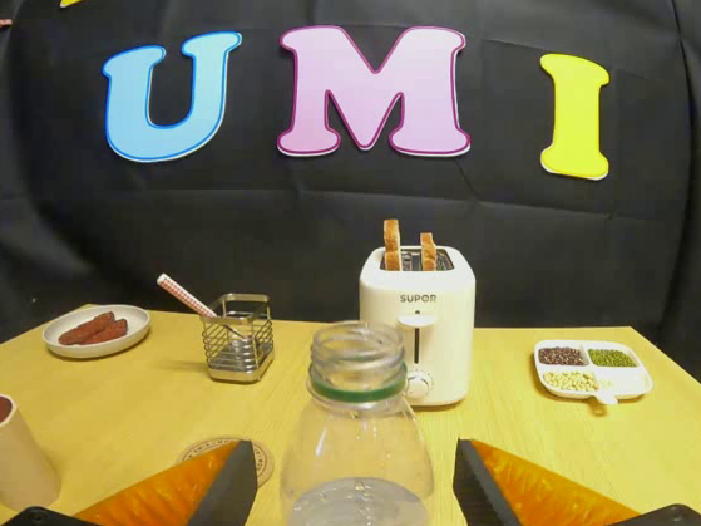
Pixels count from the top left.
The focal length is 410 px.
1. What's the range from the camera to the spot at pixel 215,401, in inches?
~17.6 in.
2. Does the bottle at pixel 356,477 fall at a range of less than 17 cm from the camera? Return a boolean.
True
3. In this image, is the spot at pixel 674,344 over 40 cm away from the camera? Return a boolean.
True
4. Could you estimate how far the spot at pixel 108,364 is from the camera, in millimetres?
~537 mm.
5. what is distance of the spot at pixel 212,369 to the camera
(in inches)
~19.9 in.
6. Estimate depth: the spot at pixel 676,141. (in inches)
~26.0 in.
